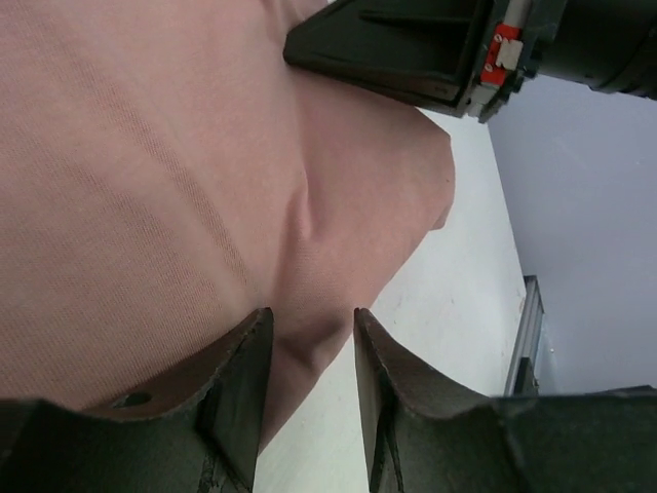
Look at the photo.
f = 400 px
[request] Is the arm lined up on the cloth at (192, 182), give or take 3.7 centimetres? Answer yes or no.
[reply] no
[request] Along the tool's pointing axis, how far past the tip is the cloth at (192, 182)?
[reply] 22 millimetres
